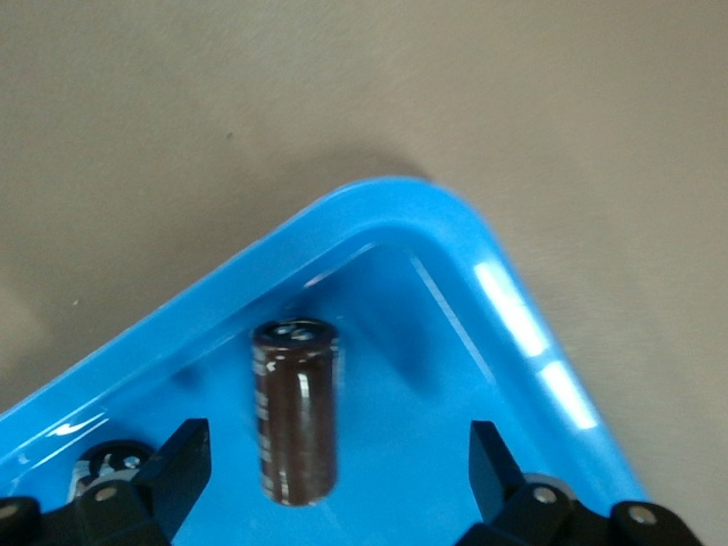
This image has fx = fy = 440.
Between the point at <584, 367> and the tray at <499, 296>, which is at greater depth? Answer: That's the point at <584, 367>.
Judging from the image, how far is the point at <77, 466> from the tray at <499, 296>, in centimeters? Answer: approx 16.1 centimeters
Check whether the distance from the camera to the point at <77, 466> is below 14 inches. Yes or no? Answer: Yes
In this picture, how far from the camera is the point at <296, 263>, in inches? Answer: Its depth is about 5.0 inches.
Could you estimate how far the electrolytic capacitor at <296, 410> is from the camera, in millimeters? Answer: It's 143 millimeters away.
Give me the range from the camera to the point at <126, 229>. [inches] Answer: Roughly 6.3 inches.
